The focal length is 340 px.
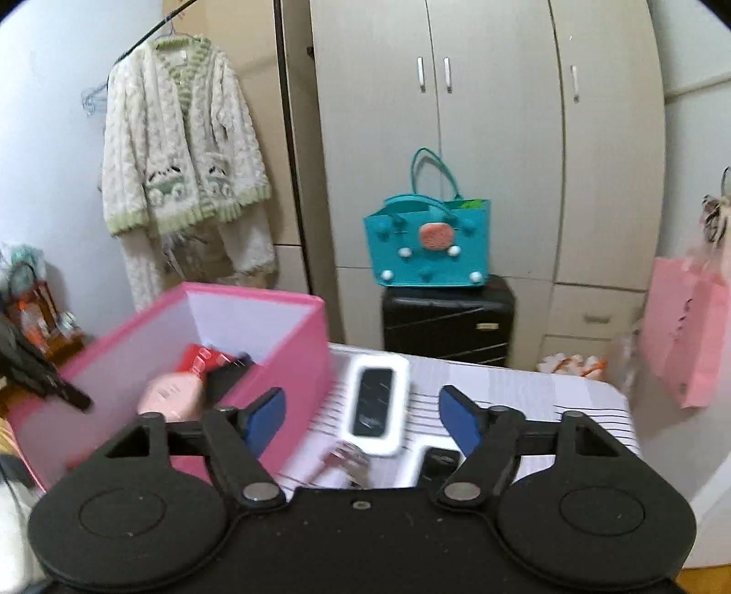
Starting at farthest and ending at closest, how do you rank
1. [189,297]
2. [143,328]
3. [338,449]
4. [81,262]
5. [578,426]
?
[81,262]
[189,297]
[143,328]
[338,449]
[578,426]

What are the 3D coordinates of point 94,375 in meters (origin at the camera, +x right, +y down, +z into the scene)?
(-0.282, 0.060, 0.275)

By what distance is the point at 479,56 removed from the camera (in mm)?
677

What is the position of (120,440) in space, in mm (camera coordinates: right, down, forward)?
(-62, 32, 67)

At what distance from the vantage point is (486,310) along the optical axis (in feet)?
2.657

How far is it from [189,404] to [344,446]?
164 mm

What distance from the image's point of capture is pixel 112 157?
67.7cm

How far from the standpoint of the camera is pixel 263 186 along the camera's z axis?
1.068 m

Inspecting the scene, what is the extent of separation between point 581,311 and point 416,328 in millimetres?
568

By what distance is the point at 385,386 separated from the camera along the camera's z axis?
318 mm

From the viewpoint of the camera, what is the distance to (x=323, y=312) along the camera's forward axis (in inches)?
12.93

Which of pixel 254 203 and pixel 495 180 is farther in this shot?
pixel 254 203

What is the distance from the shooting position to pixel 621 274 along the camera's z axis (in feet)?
2.707

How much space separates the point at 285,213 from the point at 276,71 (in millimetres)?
547

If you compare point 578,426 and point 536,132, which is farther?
point 536,132

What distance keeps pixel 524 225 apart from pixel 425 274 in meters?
0.342

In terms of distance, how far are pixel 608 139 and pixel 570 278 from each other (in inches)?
17.58

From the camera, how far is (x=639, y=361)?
0.769 metres

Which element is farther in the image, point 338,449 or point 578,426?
point 338,449

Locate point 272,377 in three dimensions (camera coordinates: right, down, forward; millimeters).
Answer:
(-68, 46, 256)

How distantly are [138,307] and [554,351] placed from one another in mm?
1393

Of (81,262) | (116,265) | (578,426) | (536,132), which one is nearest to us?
(578,426)

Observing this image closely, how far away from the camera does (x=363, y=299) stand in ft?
3.815
